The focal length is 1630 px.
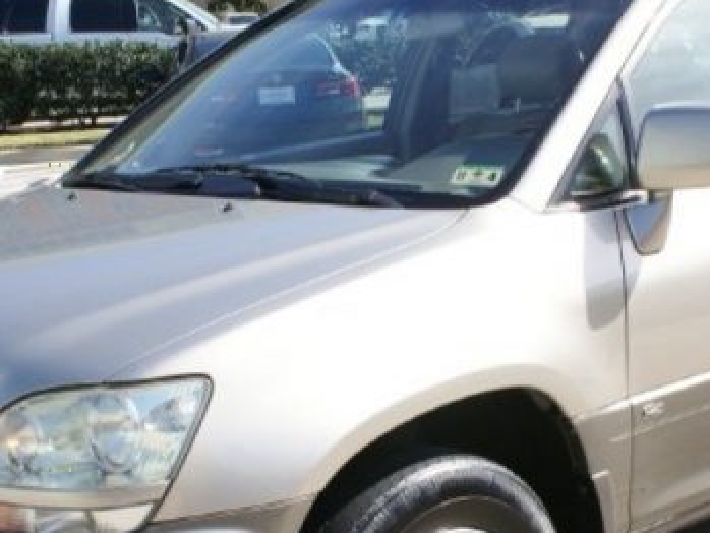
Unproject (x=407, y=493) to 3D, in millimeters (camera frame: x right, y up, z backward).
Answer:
(106, -455, -3257)

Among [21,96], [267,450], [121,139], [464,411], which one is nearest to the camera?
[267,450]

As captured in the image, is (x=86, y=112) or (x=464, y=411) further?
(x=86, y=112)

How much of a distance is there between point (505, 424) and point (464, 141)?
741 mm

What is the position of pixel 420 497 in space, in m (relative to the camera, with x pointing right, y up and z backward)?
(0.13, -0.46, -3.27)

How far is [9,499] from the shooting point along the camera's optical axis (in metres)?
3.04

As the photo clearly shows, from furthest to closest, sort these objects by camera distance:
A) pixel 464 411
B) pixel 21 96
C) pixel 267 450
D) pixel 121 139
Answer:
1. pixel 21 96
2. pixel 121 139
3. pixel 464 411
4. pixel 267 450

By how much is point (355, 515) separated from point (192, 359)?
0.45 m

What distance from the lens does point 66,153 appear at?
63.2ft

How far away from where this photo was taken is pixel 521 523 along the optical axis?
3490 mm

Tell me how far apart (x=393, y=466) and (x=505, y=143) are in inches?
37.8

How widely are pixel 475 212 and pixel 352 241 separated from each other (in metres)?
0.30

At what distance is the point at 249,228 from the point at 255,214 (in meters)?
0.14

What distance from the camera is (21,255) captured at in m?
3.80

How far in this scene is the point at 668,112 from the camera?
3691 millimetres

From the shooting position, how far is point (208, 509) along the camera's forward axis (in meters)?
3.02

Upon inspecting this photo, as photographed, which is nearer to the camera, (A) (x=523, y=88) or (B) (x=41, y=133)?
(A) (x=523, y=88)

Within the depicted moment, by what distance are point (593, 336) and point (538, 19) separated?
969 mm

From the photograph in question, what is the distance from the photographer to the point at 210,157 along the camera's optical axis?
4437 mm

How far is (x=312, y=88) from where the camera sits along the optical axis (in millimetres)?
4566

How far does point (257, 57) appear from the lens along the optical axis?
4.87m

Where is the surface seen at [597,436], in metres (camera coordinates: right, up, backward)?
(0.55, -0.39, -3.69)

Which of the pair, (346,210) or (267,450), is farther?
(346,210)
